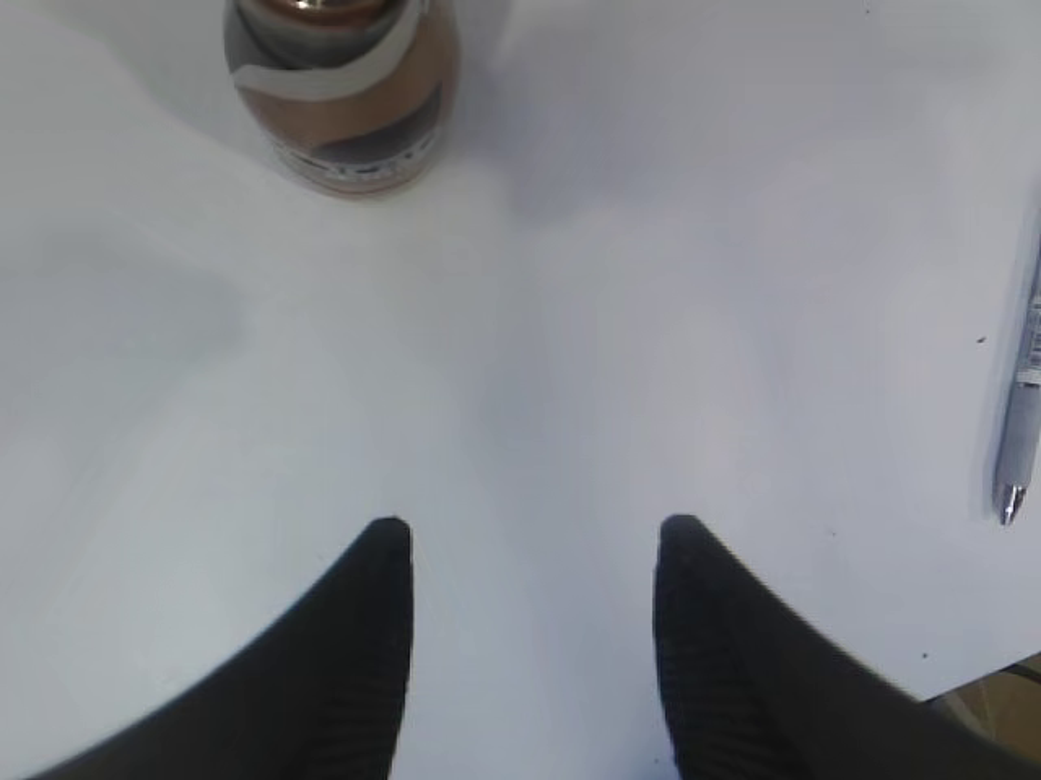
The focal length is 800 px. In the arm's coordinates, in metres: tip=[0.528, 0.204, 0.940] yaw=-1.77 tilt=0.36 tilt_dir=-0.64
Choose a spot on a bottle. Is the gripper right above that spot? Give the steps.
Bottle: pixel (348, 82)
Spot straight below the gripper: (457, 431)
Gap right in the image ≈ -0.031 m
Gap up in the image ≈ 0.089 m
Image right, in the arm's axes = (cos(yaw), sin(yaw)) = (cos(-1.77), sin(-1.77)) = (-0.198, -0.980)
Image up, in the arm's axes = (-sin(yaw), cos(yaw)) = (0.980, -0.198)
Move = gap right × image right + gap up × image up = -0.031 × (-0.198, -0.980) + 0.089 × (0.980, -0.198) = (0.093, 0.013) m
Goal = tip + move = (0.528, 0.204) + (0.093, 0.013) = (0.621, 0.217) m
Distance to move = √(0.093² + 0.013²) = 0.094 m
Lined up (within 0.02 m)? 0.094 ≥ 0.02, so no
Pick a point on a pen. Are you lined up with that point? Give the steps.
Pen: pixel (1010, 454)
Spot straight below the gripper: (457, 431)
Gap right in the image ≈ 0.213 m
Gap up in the image ≈ -0.011 m
Image right, in the arm's axes = (cos(yaw), sin(yaw)) = (cos(-1.77), sin(-1.77)) = (-0.198, -0.980)
Image up, in the arm's axes = (-sin(yaw), cos(yaw)) = (0.980, -0.198)
Move = gap right × image right + gap up × image up = 0.213 × (-0.198, -0.980) + (-0.011) × (0.980, -0.198) = (-0.053, -0.207) m
Goal = tip + move = (0.528, 0.204) + (-0.053, -0.207) = (0.475, -0.003) m
Distance to move = √((-0.053)² + (-0.207)²) = 0.214 m
Lined up (within 0.02 m)? 0.214 ≥ 0.02, so no
